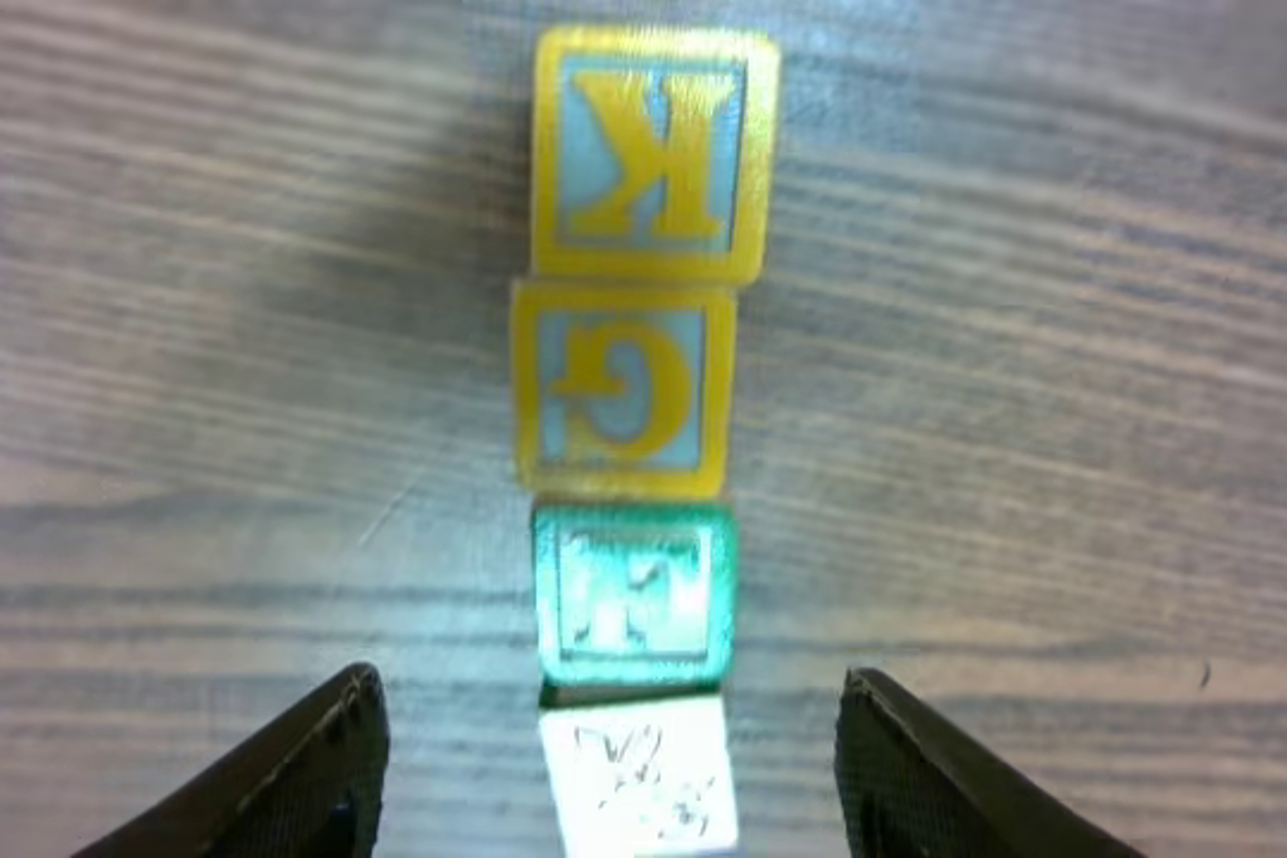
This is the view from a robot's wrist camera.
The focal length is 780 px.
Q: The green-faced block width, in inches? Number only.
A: 1.1
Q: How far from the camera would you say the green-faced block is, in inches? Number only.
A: 4.4
